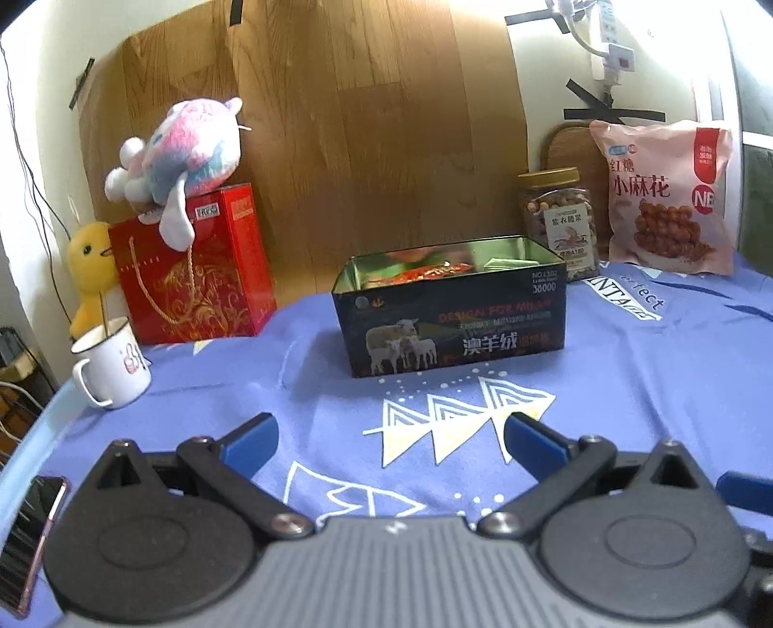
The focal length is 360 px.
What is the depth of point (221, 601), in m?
0.037
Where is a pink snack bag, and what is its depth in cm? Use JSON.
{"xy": [664, 168], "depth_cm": 36.5}
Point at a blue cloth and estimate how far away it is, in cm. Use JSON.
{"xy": [664, 354], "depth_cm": 26.5}
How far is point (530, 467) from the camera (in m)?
0.112
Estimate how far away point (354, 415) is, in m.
0.281
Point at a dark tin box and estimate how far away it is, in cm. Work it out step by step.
Pixel: (503, 302)
Edges: (338, 320), (565, 289)
Apparent span = √((565 − 338)² + (320 − 289)²) = 229 px
Real span ≈ 19.9 cm
Depth = focal length × real span / apparent span = 360 × 19.9 / 229 = 31.3 cm
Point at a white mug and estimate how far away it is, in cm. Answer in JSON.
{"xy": [111, 374], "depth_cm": 31.1}
